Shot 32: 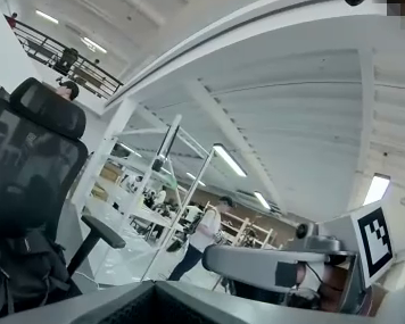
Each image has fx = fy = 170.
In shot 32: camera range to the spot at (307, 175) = 3.3 metres
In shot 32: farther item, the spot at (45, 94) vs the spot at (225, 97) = the spot at (225, 97)
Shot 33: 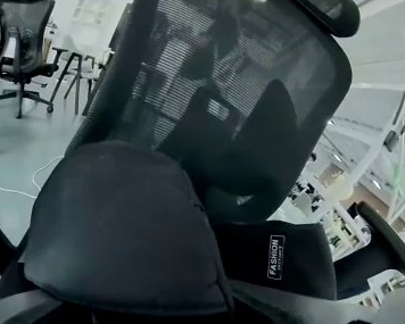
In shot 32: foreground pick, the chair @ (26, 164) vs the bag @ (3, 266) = the bag
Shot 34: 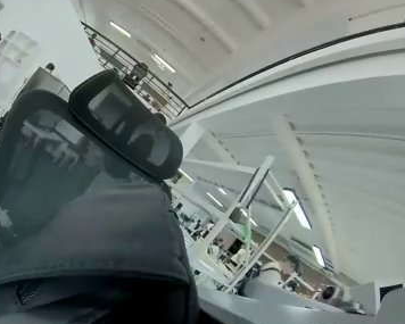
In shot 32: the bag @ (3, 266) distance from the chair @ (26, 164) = 0.4 metres
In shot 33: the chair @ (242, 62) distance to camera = 0.3 metres
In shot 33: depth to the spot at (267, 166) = 0.4 metres
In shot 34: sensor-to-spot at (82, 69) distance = 2.9 metres
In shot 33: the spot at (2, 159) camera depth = 0.6 metres
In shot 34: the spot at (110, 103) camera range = 0.4 metres
